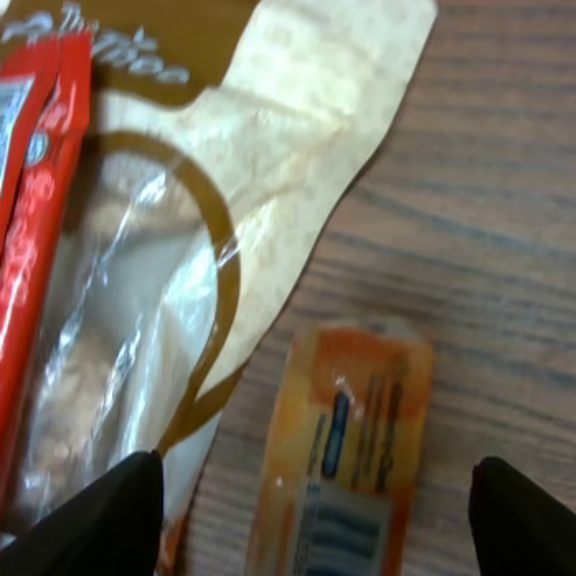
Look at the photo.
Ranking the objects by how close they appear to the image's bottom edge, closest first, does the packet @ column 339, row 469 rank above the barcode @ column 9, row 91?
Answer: Yes.
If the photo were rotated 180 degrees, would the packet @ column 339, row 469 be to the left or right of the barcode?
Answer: Left.
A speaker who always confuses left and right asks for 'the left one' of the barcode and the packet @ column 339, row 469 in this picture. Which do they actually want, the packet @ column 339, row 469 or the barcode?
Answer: The packet.
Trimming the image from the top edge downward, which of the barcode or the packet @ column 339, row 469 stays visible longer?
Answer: The packet.
